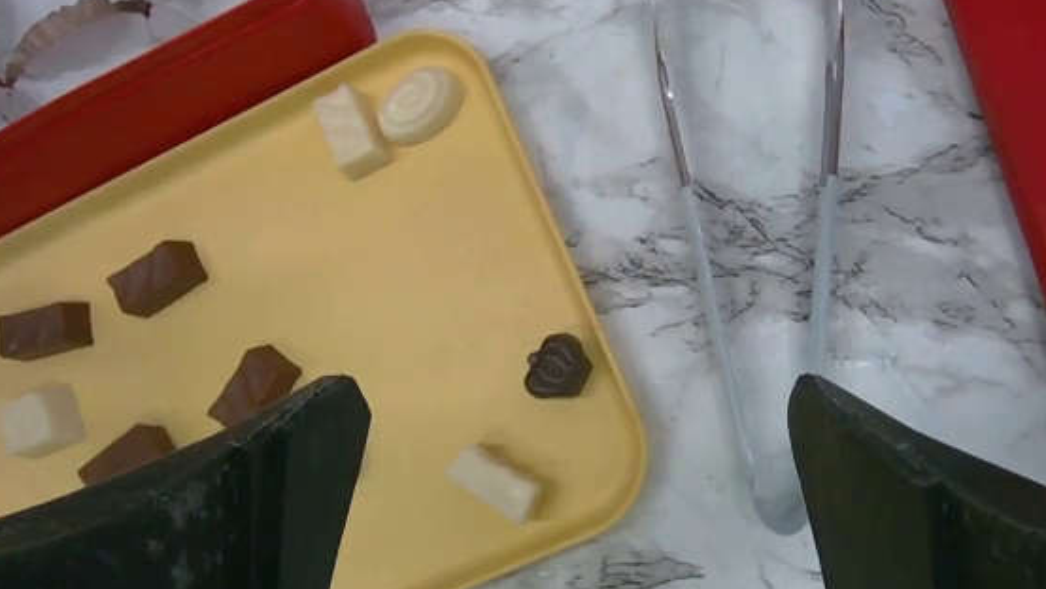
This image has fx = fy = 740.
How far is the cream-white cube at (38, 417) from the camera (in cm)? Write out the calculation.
Real size ≈ 2.8 cm
Edges: (30, 391), (50, 452)
Size in the image = √((50 - 30)² + (452 - 391)²) = 64 px
Depth = focal length · real size / size in the image = 740 · 2.8 / 64 = 32.4 cm
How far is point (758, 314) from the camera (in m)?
0.292
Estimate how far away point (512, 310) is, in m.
0.304
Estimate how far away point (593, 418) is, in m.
0.294
